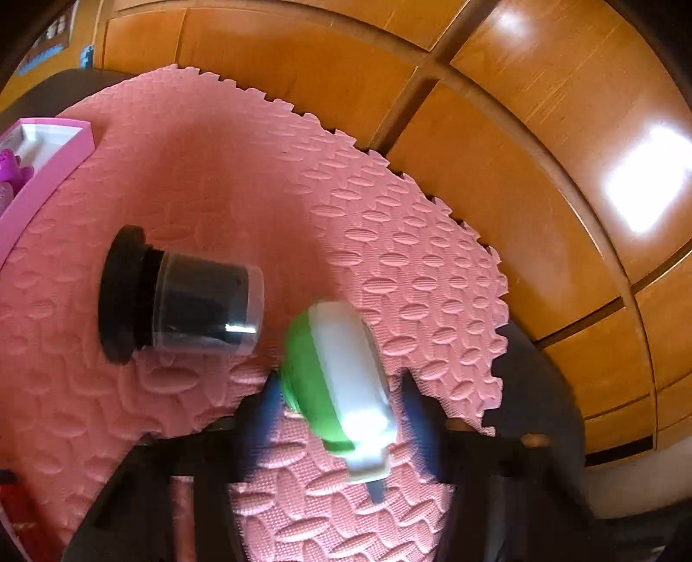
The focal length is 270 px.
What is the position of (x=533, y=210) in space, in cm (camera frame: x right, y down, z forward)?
(21.7, -10.3, 22.9)

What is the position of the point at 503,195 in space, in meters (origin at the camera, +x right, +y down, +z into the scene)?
(0.180, -0.118, 0.237)

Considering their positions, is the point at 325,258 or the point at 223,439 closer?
the point at 223,439

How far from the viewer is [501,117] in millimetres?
179

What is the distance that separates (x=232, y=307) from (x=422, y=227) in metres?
0.20

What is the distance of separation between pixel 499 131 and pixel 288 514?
1.127 feet

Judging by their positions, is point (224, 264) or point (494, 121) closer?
point (224, 264)

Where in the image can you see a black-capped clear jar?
(182, 298)

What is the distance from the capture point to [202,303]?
88 millimetres

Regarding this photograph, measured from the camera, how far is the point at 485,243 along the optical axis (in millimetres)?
290

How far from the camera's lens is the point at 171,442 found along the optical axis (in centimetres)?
6.3

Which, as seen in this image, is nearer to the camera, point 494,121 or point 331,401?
point 331,401

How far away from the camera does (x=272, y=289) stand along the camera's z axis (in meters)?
0.15

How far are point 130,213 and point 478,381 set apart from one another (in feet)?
0.92

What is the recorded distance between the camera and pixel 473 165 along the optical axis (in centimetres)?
23.1

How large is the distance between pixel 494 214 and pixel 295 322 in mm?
273

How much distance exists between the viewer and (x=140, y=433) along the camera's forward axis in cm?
8.7

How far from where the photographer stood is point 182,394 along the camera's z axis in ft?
0.34
